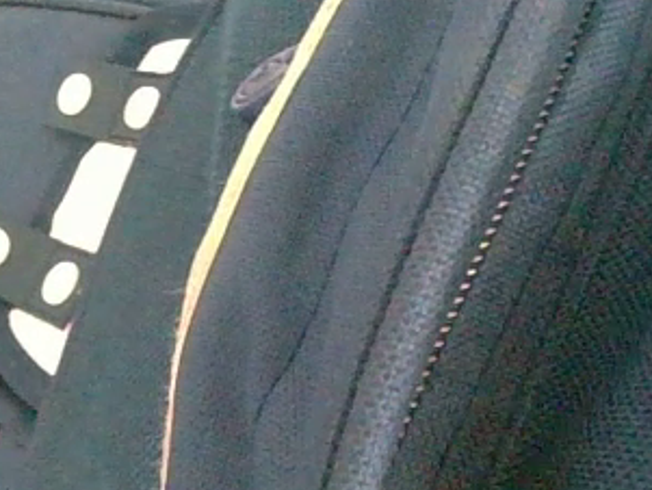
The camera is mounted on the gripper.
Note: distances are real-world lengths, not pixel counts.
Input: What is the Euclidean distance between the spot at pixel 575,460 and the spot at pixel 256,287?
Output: 43 mm
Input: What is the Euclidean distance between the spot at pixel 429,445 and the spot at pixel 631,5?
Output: 50 mm
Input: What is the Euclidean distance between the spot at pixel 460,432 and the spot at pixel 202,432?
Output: 37 mm
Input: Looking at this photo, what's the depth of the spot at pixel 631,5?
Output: 92 mm
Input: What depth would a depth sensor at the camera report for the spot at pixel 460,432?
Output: 90 mm
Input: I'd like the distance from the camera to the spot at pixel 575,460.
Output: 88 mm
